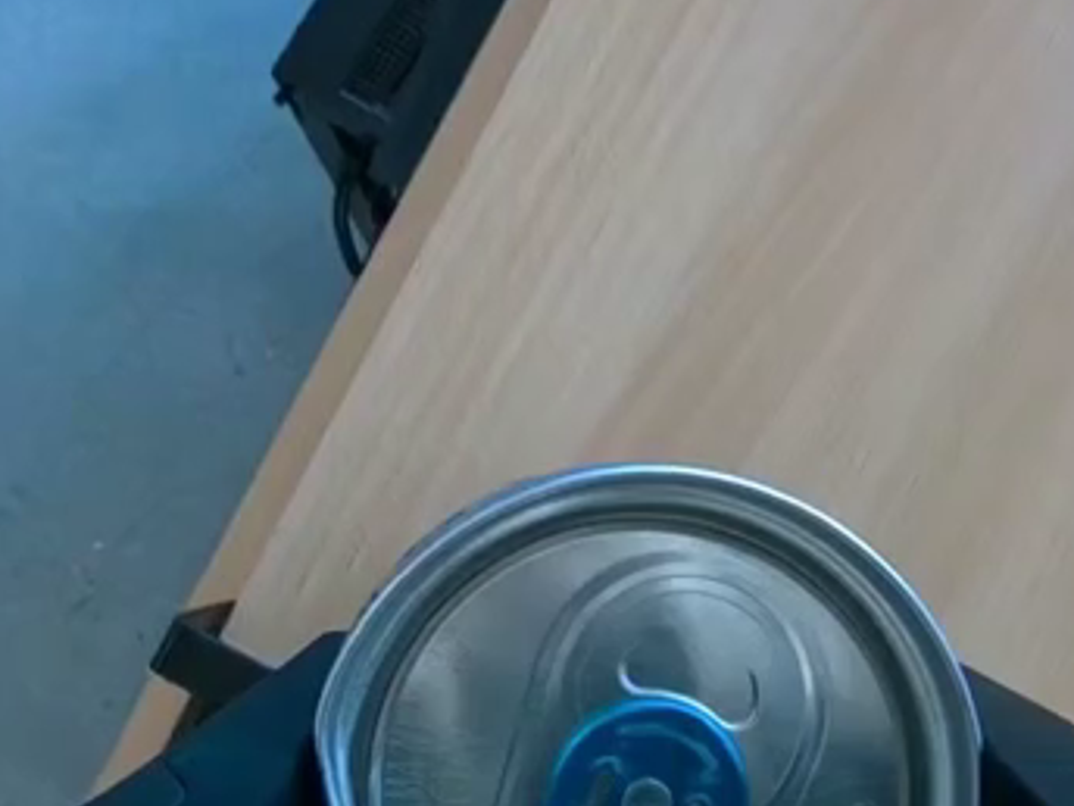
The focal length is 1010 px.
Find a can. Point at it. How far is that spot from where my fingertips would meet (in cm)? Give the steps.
Where the fingertips would meet: at (574, 674), depth ≈ 11.0 cm
Can: at (647, 735), depth ≈ 7.0 cm
Forward = object depth - fingertip depth = 7.0 - 11.0 = -4.0 cm
Right of the fingertips ≈ 0.2 cm
Down from the fingertips ≈ -0.2 cm
Distance = √(forward² + right² + down²) = √((-4.0)² + 0.2² + (-0.2)²) = 4.0 cm
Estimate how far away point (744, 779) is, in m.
0.071
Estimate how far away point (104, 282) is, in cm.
114.4
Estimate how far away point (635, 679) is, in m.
0.072
